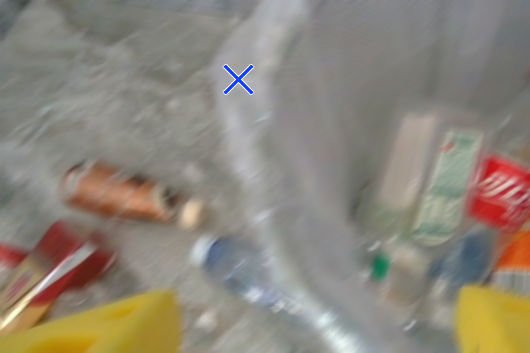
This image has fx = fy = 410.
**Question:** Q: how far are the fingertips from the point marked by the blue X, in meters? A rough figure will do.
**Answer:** 0.15 metres

